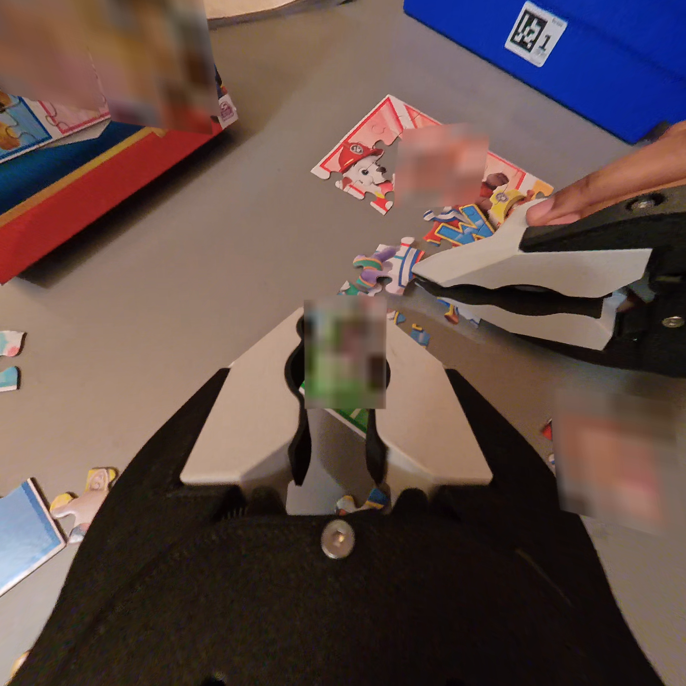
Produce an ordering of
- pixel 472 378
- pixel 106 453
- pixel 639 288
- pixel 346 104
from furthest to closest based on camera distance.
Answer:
pixel 346 104
pixel 472 378
pixel 106 453
pixel 639 288

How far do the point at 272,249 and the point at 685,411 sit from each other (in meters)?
0.29

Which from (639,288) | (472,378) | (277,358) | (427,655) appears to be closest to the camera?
(427,655)

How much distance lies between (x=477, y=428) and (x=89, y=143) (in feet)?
0.75

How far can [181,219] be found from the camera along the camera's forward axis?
0.20 m

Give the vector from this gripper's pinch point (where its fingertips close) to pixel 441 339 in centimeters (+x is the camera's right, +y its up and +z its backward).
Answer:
(6.4, -1.2, -3.5)

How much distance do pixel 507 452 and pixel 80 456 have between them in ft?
0.63

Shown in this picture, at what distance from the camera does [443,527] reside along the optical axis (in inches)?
2.04

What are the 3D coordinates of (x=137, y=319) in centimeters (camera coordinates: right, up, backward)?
(-12.2, 1.4, -17.1)

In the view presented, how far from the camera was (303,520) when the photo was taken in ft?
0.17

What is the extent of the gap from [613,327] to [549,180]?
176 millimetres

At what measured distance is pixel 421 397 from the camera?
0.279 feet

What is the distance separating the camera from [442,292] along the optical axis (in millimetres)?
172

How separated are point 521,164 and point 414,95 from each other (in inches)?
4.49

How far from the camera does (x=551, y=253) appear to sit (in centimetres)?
11.6

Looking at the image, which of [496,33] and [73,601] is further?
[496,33]

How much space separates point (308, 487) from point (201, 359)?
9.4 cm

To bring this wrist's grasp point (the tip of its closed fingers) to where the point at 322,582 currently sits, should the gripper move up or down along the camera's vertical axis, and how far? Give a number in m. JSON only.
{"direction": "down", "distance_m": 0.052}

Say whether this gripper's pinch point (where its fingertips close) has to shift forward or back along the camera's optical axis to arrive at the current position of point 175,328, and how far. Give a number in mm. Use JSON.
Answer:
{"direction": "forward", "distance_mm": 19}

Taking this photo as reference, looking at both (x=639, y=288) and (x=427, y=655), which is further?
(x=639, y=288)

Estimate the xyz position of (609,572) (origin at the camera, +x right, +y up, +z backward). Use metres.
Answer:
(0.143, -0.123, -0.154)

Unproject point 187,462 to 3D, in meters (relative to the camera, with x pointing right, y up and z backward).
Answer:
(-0.036, -0.028, -0.067)

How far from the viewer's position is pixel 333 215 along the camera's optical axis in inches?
8.27

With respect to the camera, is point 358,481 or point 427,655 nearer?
point 427,655

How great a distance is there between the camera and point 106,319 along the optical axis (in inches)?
6.65

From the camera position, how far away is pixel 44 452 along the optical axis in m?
0.14

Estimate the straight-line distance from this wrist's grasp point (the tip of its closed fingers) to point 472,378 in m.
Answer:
0.09
